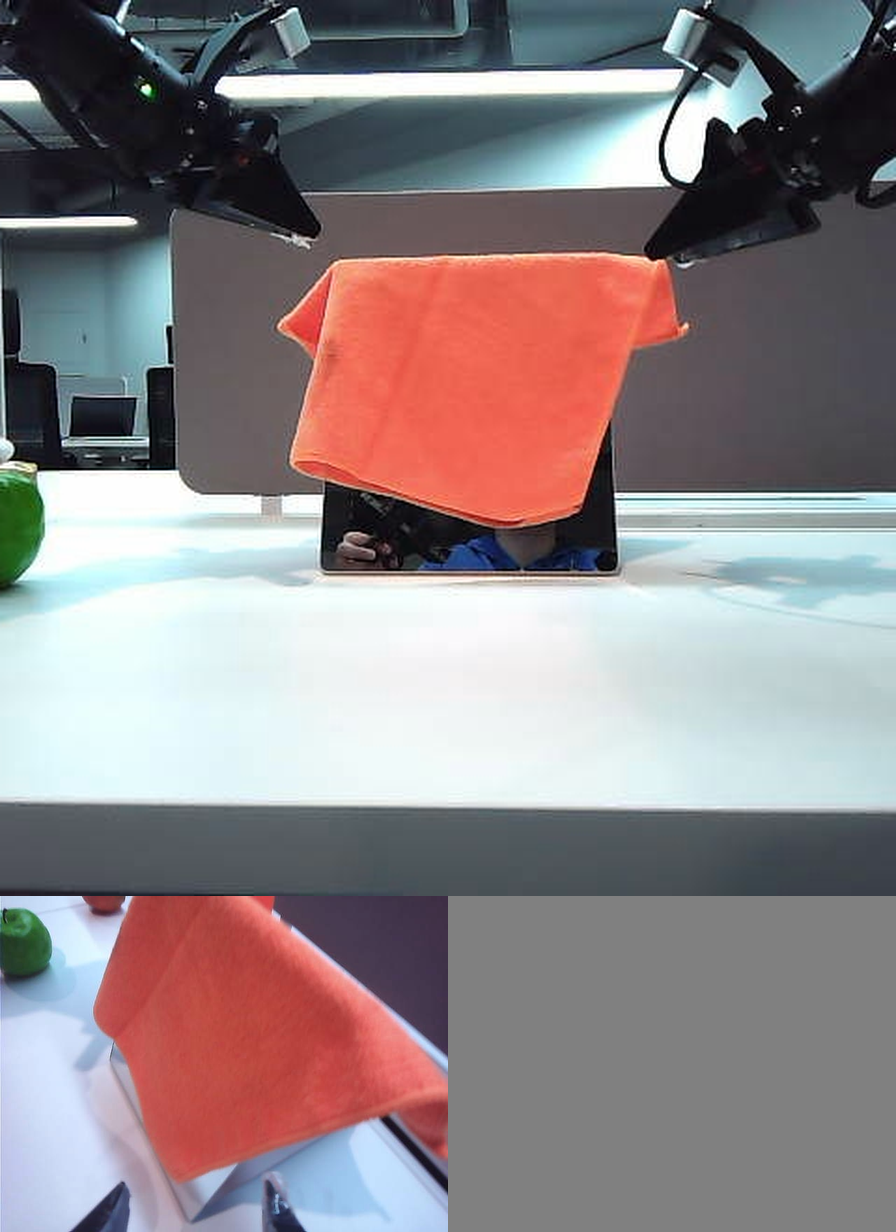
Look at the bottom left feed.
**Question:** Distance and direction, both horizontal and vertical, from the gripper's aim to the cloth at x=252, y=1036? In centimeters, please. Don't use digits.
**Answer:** two centimetres to the right and zero centimetres up

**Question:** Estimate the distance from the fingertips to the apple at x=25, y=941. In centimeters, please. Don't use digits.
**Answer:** forty-two centimetres

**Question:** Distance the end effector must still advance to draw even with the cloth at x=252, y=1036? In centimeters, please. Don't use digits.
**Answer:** ten centimetres

